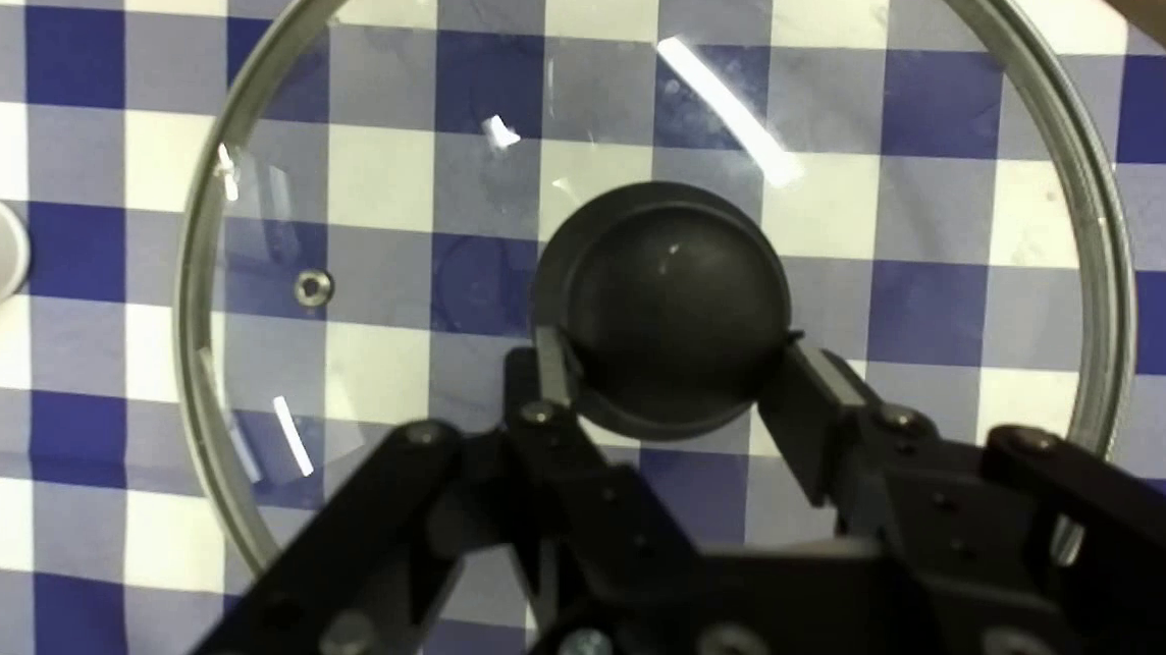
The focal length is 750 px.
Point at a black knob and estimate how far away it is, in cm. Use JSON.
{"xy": [675, 279], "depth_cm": 15.6}
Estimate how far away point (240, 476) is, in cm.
21.5
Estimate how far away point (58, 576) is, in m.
0.331
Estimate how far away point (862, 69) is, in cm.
29.3
